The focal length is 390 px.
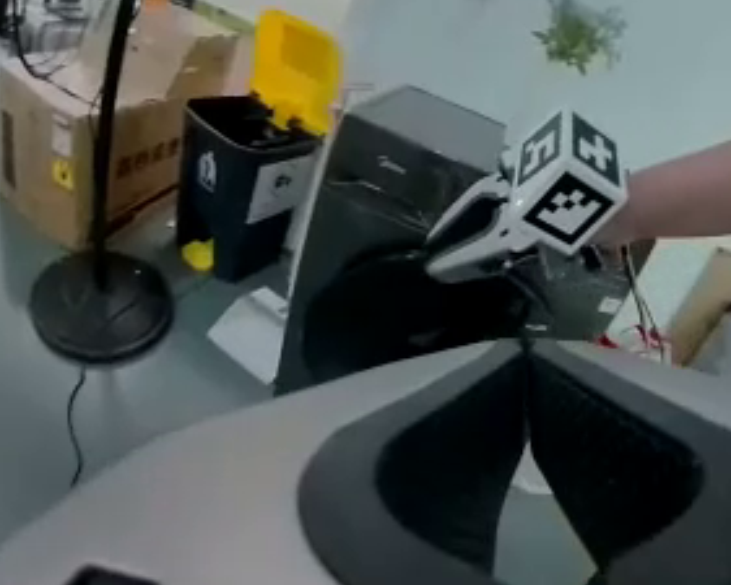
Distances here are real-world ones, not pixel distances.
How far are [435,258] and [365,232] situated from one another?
339mm

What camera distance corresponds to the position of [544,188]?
227 mm

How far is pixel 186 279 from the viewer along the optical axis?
4.638 ft

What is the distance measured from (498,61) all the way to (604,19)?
0.577 metres

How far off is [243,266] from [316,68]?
27.84 inches

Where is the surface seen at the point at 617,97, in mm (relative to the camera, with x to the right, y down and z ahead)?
(796, -611, 984)

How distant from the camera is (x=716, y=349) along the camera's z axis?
1320 millimetres

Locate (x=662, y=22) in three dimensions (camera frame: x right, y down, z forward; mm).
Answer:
(904, -836, 798)

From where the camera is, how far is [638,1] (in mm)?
792

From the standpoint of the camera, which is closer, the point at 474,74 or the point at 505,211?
the point at 505,211

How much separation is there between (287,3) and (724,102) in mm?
1786

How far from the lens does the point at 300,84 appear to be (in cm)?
127.6

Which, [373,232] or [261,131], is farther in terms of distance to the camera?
[261,131]

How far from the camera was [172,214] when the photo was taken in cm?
162.8

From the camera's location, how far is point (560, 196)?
0.749 ft

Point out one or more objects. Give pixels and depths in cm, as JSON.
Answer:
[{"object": "machine", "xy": [378, 253], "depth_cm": 70.2}]

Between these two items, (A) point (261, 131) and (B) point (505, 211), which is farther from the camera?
(A) point (261, 131)

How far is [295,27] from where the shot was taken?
1.167 meters
